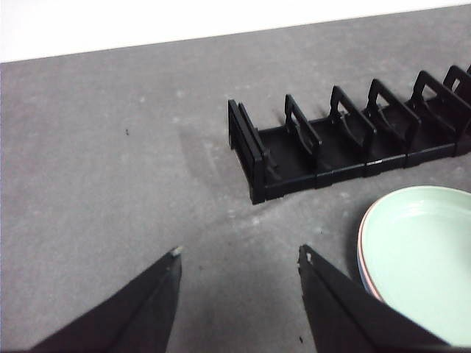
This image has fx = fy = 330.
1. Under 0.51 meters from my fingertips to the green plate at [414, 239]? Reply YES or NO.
YES
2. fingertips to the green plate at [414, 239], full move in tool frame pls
0.193 meters right, 0.127 meters down and 0.223 meters forward
